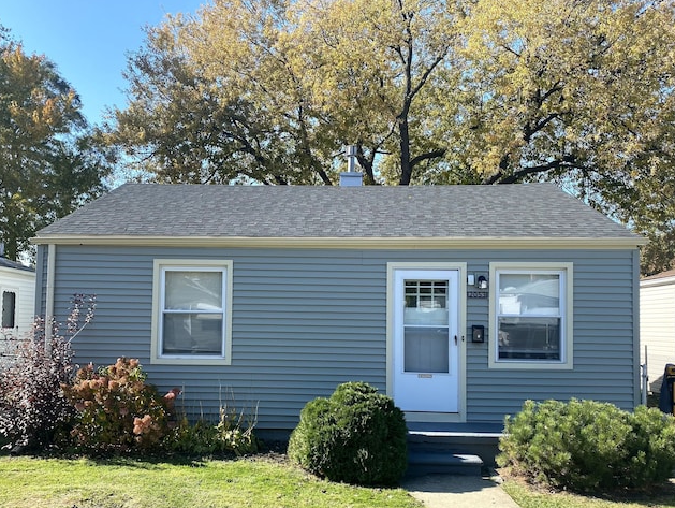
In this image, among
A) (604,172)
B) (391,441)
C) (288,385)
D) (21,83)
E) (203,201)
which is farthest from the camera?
(21,83)

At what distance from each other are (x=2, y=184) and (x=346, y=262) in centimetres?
2053

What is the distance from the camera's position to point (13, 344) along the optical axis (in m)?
10.2

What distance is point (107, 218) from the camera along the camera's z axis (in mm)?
8607

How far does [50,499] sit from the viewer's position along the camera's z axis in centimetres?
520

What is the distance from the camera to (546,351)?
313 inches

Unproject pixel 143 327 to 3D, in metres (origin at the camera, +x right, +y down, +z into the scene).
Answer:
(-2.63, 0.99, 8.03)

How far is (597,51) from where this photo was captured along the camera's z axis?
1695cm

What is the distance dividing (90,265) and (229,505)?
4.27m

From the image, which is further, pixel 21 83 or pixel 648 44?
pixel 21 83

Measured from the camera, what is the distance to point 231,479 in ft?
19.7

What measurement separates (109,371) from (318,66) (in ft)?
48.9

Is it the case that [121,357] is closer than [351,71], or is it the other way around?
[121,357]

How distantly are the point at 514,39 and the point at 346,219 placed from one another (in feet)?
40.9

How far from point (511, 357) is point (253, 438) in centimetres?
354

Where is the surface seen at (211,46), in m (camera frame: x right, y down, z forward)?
(-4.43, -7.31, 20.94)

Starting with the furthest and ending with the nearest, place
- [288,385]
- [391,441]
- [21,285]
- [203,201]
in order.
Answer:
[21,285], [203,201], [288,385], [391,441]

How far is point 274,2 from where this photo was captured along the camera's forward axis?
22.0 m

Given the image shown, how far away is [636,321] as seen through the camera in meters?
7.79

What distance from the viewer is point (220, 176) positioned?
2147 centimetres

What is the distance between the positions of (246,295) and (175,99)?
14.5 meters

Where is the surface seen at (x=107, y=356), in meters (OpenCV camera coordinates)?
(-3.11, 1.38, 8.03)

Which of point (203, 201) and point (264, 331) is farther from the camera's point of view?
point (203, 201)
